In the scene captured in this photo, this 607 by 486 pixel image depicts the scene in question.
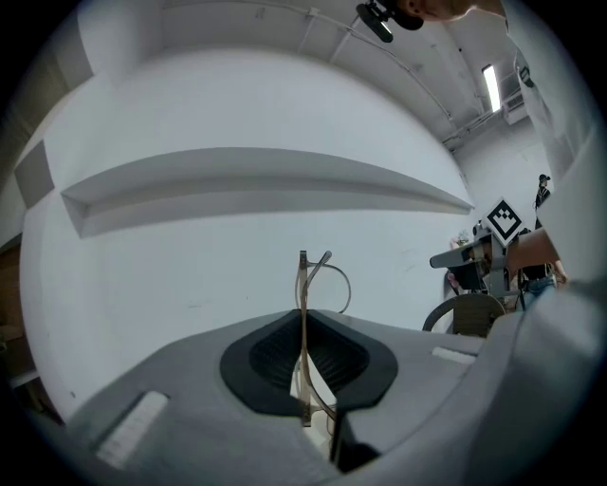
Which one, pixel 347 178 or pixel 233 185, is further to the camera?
pixel 347 178

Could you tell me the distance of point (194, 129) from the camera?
329 mm

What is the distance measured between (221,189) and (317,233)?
0.426 metres

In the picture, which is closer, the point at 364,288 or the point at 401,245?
the point at 364,288

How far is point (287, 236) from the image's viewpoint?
549mm

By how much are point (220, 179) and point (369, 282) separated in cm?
79.5

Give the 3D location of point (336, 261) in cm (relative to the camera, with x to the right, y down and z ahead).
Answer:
(14.0, 9.1, 59.7)

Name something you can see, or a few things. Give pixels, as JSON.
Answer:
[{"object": "glasses", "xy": [303, 289]}]

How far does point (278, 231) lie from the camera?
0.541 m

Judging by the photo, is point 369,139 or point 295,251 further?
point 369,139

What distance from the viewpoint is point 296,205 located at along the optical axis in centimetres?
59.4

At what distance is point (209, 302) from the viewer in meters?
0.400

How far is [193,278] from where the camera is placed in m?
0.400

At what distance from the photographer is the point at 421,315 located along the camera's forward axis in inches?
29.56

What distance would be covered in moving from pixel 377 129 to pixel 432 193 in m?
0.840

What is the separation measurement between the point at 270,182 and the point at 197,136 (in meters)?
0.325

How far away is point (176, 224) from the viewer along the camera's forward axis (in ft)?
1.357

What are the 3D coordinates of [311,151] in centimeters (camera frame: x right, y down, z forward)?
(2.9, -31.9, 46.3)
